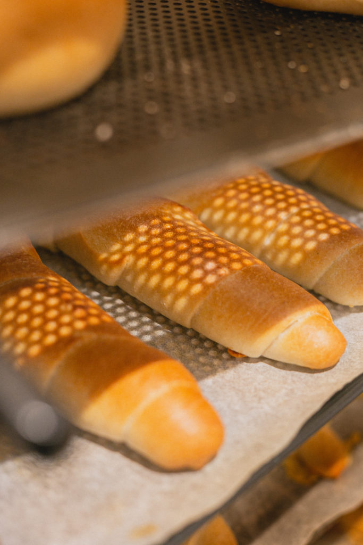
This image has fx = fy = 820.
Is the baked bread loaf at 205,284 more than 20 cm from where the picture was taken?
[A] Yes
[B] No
A
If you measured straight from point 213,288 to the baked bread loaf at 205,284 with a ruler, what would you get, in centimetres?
0.4 cm
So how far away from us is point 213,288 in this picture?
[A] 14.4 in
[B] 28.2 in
A
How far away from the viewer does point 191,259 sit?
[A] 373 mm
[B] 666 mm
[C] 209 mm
A
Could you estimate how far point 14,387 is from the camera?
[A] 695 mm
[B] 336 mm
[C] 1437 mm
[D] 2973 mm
B
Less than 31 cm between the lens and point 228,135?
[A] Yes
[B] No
A
